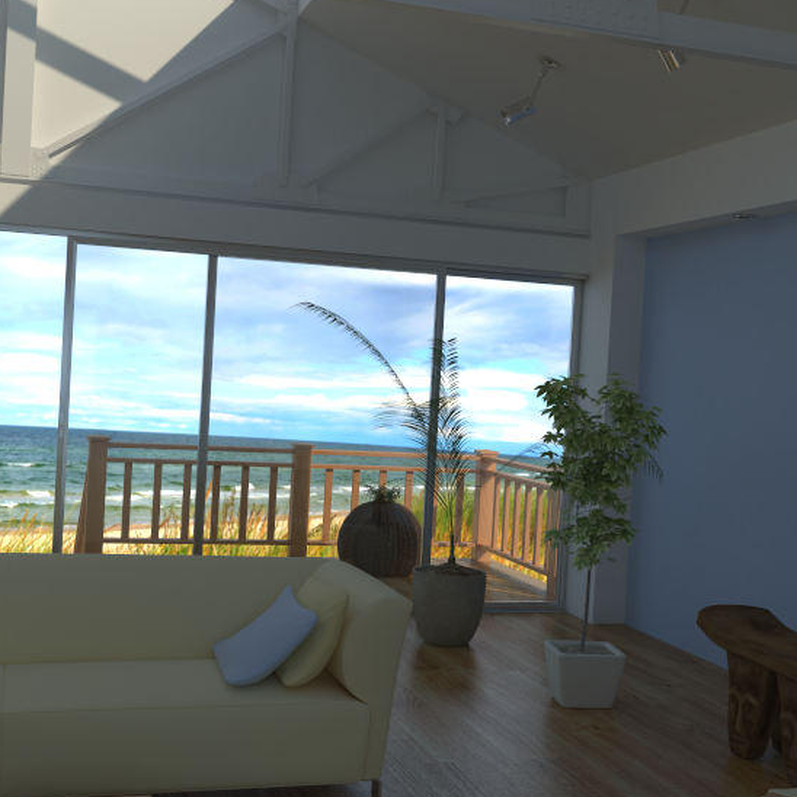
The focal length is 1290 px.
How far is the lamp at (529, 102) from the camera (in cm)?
613.7
